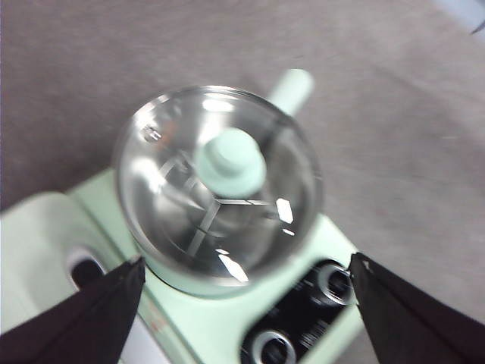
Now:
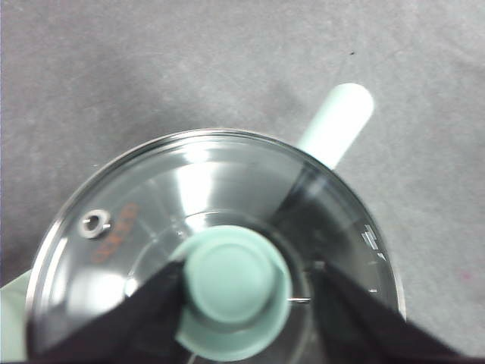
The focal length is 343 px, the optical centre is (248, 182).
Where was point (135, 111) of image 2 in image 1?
[136, 89]
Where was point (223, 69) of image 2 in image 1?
[203, 62]
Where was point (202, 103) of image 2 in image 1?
[188, 86]
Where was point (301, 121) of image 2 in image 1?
hidden
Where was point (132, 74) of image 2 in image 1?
[132, 61]
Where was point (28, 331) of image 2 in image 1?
[116, 184]
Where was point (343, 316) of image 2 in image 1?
on the gripper
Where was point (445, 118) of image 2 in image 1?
[367, 106]
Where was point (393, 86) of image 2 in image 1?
[330, 81]
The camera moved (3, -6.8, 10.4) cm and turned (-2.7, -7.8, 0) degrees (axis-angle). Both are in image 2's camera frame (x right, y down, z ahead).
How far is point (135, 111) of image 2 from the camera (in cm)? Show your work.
In image 1: (136, 89)
Lens distortion: small
Corrected for the turn = (136, 89) rotated by (2.7, 7.8, 0) degrees = (185, 75)
Parallax in x = 185 - 135 = 50 px
Pixels from centre = 185 - 248 = -63 px
Depth = (focal length * move right - pixels from centre * move ahead) / parallax = (343 * 3 - (-63) * 10.4) / 50 = (1029 - (-655.2)) / 50 = 1684.2 / 50 = 33.7 cm
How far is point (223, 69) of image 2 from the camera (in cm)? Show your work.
In image 1: (203, 62)
Lens distortion: small
Corrected for the turn = (203, 62) rotated by (2.7, 7.8, 0) degrees = (250, 45)
Parallax in x = 250 - 223 = 27 px
Pixels from centre = 250 - 248 = 2 px
Depth = (focal length * move right - pixels from centre * move ahead) / parallax = (343 * 3 - 2 * 10.4) / 27 = (1029 - 20.8) / 27 = 1008.2 / 27 = 37.3 cm
